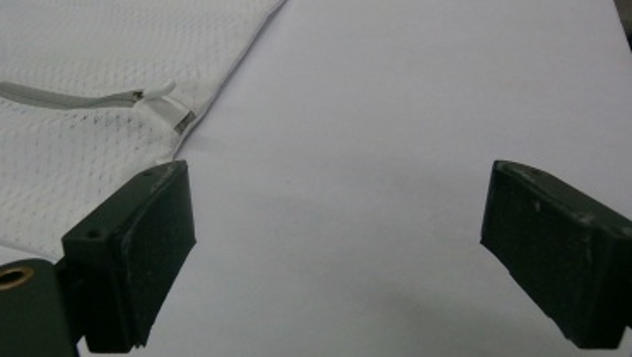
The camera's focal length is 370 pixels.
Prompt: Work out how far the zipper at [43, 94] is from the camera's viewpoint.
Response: 9.6in

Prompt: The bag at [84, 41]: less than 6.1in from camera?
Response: nope

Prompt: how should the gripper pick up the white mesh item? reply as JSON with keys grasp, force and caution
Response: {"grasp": "pinch a fold of the fabric near an edge", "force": "light", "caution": "avoid snagging the mesh or pulling on the zipper"}

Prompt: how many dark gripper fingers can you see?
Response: There are two dark gripper fingers in view.

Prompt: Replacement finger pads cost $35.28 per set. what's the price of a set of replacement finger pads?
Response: A set of replacement finger pads costs $35.28.

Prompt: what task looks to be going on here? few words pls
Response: Probably handling a mesh laundry bag

